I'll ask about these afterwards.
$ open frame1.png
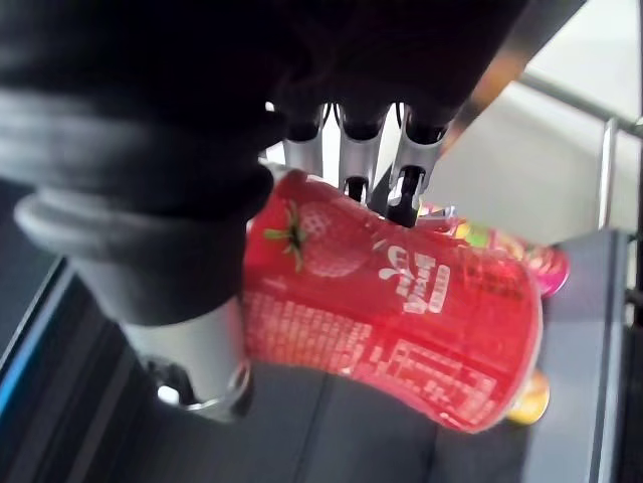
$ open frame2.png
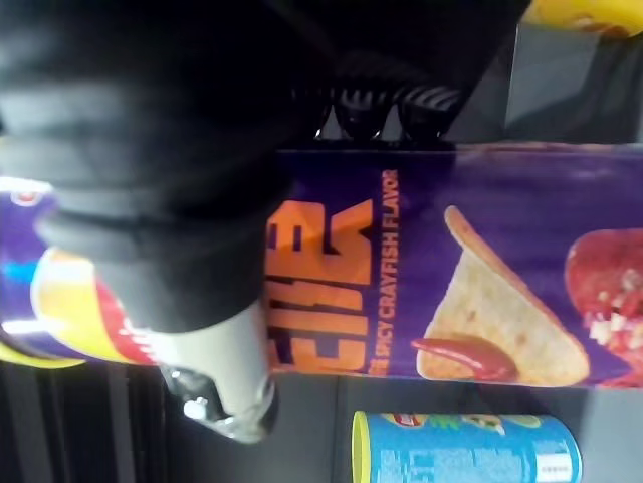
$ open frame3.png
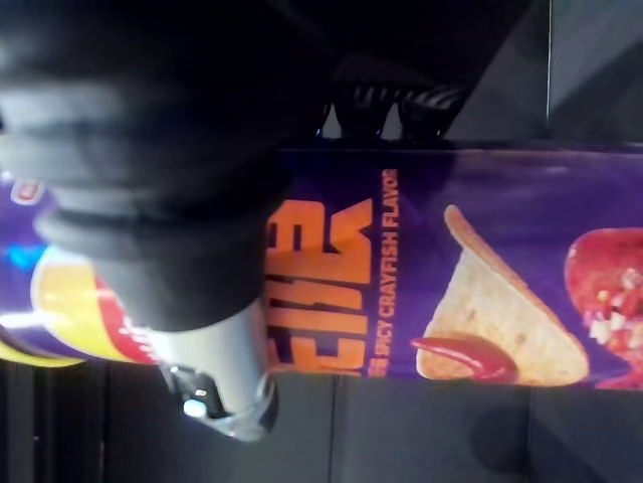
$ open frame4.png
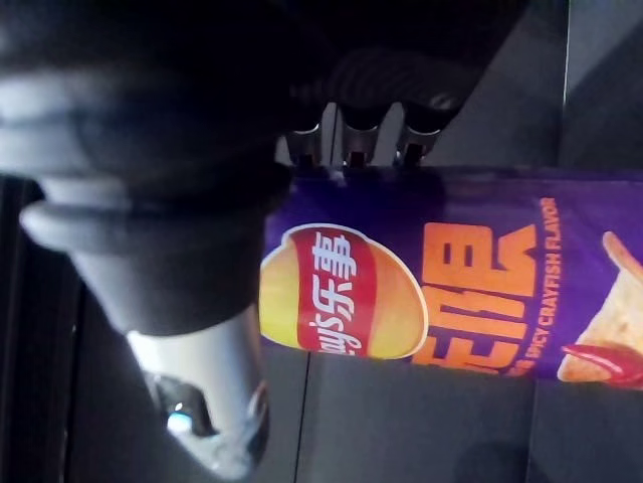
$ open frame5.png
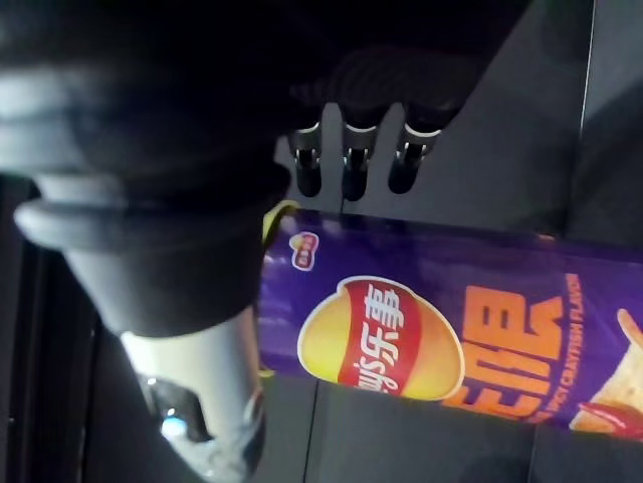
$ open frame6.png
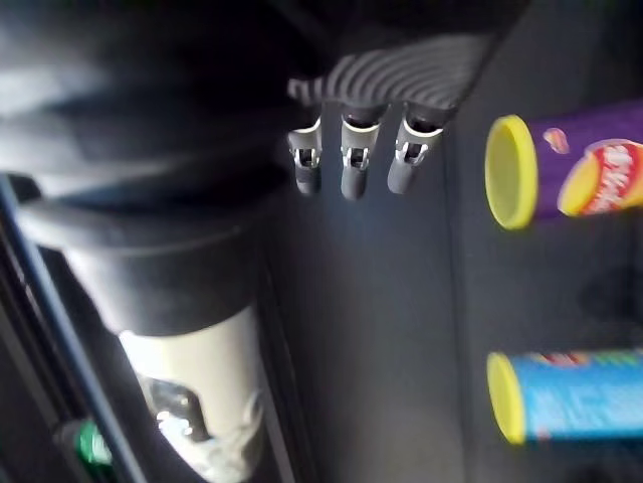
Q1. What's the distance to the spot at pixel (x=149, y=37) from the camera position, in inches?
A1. 1.4 in

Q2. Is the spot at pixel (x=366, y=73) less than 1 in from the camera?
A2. No

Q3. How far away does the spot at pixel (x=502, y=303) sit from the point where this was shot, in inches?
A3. 14.9 in

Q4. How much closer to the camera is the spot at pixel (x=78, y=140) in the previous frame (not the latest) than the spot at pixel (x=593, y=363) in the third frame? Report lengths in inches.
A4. 1.4 in

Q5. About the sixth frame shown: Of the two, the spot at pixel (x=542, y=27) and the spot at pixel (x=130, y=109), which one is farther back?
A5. The spot at pixel (x=542, y=27)

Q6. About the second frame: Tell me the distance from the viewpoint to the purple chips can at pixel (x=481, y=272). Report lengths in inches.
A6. 3.0 in

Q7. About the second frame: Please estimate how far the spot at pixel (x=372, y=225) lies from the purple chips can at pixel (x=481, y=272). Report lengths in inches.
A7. 1.2 in

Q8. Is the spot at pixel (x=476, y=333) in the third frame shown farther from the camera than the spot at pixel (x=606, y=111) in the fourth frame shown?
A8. No

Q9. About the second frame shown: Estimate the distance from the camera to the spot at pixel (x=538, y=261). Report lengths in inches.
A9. 3.0 in

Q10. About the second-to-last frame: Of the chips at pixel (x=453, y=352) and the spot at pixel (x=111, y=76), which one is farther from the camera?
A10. The chips at pixel (x=453, y=352)

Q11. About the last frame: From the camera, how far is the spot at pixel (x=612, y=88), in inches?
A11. 12.5 in

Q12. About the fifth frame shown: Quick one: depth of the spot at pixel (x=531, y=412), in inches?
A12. 3.6 in

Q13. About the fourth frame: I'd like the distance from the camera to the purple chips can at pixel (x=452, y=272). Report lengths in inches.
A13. 3.2 in

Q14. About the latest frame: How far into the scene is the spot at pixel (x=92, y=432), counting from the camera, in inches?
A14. 13.2 in

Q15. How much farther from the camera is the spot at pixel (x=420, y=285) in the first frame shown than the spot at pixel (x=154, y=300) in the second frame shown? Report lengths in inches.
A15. 1.6 in

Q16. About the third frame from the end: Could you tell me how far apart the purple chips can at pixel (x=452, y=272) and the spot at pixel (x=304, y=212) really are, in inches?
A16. 1.7 in

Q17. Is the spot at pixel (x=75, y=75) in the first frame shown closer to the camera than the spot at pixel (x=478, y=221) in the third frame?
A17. Yes

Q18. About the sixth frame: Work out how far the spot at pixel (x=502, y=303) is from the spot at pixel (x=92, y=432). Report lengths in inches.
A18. 19.8 in

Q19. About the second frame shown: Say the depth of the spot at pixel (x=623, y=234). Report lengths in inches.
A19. 2.9 in

